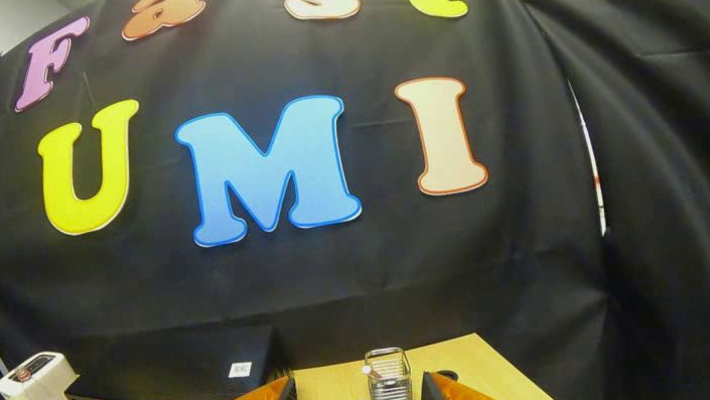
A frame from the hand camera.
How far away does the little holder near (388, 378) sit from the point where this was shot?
45.8 centimeters.
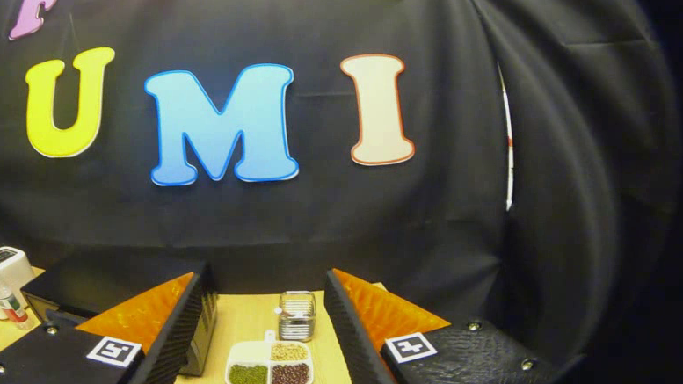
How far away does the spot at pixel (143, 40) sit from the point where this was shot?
44.0 centimeters.
